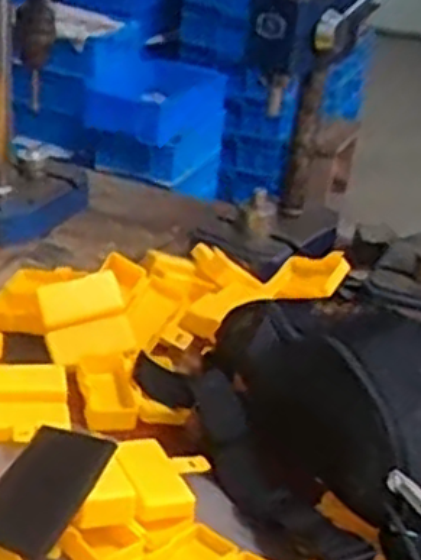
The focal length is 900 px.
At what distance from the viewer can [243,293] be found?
2.959 feet

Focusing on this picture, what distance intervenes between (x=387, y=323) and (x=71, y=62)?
5.217 feet

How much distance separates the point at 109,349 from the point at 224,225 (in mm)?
296

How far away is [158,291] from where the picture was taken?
2.892 ft

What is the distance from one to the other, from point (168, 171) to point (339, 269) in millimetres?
1325

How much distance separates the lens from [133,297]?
2.844 feet

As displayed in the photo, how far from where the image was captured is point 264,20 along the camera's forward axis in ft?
3.00

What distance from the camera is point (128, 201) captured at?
46.65 inches

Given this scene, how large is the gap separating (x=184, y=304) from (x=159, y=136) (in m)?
1.28

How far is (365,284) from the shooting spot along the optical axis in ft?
3.36

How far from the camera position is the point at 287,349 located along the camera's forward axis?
0.72 m

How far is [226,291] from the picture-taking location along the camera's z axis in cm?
90.9

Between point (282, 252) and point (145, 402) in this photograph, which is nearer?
point (145, 402)

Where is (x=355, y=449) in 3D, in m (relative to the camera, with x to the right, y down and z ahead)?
(0.102, 0.121, 0.646)

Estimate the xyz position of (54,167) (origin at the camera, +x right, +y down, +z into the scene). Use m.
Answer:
(-0.201, -0.145, 1.152)

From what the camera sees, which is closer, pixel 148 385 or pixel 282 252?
pixel 148 385

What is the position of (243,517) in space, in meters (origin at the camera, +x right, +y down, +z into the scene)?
(0.025, 0.178, 0.668)

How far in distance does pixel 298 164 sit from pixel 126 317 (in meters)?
0.38

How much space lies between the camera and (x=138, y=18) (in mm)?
2348

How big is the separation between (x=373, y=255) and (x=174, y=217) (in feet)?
0.82
